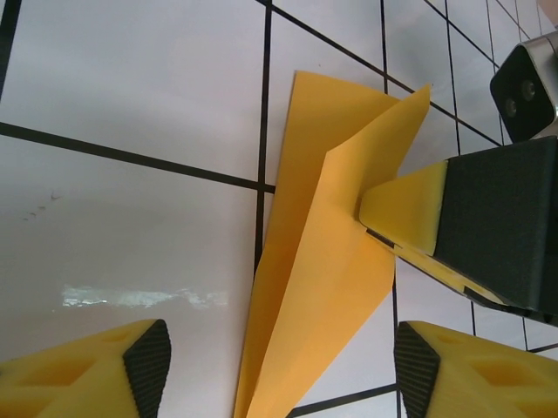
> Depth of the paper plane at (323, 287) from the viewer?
6.4 inches
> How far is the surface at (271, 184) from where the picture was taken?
6.5 inches
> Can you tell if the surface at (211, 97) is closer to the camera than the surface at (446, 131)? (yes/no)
yes
